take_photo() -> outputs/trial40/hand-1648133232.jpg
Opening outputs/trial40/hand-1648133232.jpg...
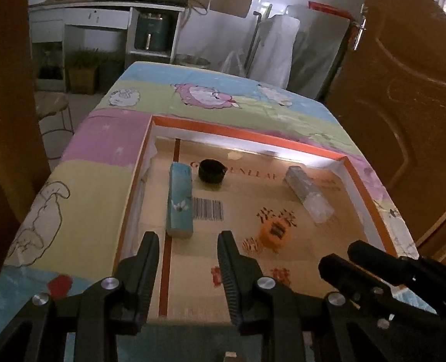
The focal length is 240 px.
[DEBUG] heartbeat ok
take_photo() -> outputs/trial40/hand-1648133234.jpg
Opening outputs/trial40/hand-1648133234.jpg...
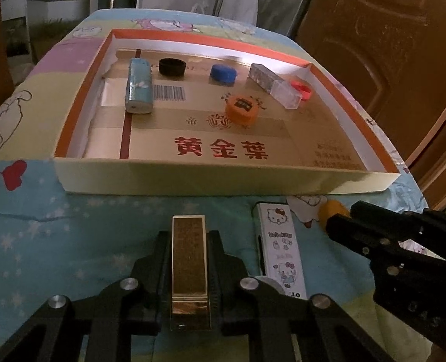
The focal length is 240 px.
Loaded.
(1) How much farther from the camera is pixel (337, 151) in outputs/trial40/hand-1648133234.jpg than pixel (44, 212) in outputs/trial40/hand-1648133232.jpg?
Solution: 6.8cm.
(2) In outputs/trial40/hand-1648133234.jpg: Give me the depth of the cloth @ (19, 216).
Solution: 10.1cm.
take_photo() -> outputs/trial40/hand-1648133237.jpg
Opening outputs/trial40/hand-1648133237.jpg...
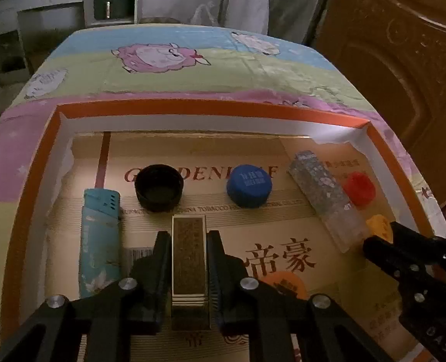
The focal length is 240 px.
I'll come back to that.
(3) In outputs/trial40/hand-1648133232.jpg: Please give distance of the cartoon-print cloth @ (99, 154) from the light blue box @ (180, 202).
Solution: 11.8cm.
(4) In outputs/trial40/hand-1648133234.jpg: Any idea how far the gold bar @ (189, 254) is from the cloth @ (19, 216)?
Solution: 10.5cm.
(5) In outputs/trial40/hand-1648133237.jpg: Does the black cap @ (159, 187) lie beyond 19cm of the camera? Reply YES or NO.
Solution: NO.
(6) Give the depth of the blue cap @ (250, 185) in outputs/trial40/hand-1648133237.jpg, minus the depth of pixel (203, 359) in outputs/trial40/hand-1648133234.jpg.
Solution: 5.8cm.
